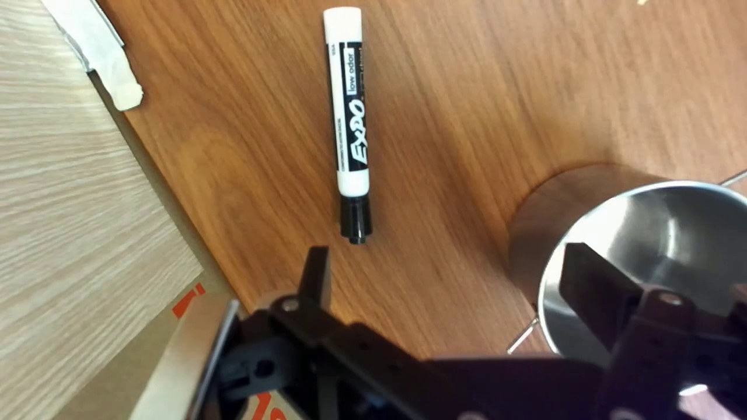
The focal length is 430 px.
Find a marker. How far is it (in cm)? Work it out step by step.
Pixel: (343, 30)
Edges: (333, 126), (365, 124)
Apparent span = sqrt((365 - 333)^2 + (126 - 124)^2) = 32 px
True span ≈ 1.6 cm
Depth = focal length * true span / apparent span = 430 * 1.6 / 32 = 21.5 cm
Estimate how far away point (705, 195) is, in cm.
18.3
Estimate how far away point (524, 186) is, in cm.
23.4
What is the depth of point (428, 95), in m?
0.225
